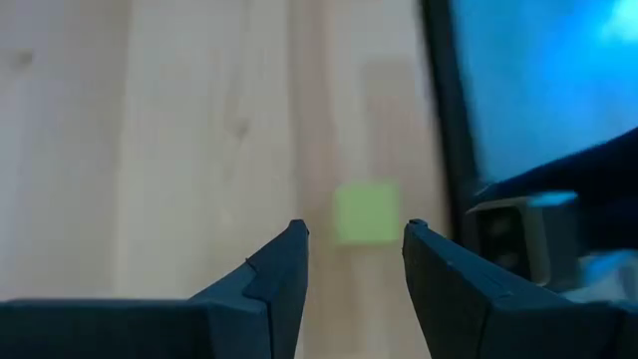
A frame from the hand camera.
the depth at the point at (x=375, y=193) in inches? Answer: 6.5
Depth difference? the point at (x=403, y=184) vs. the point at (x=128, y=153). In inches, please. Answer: 1.2
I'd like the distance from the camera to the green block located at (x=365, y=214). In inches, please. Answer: 6.4
